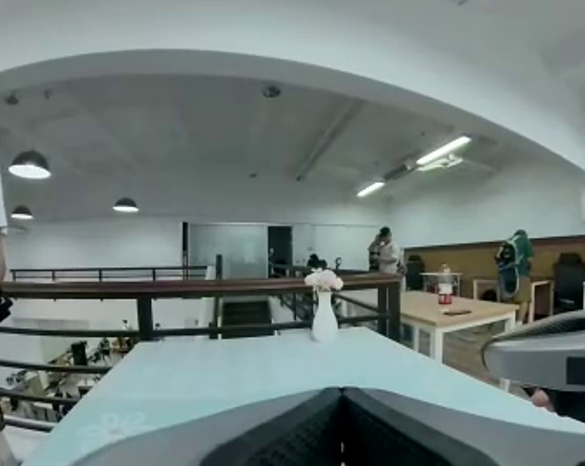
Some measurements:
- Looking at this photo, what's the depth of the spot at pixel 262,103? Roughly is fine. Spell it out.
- three hundred ninety-four centimetres
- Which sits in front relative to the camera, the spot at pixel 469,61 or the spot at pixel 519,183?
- the spot at pixel 469,61
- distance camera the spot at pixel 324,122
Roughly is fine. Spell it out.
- four hundred thirty-nine centimetres
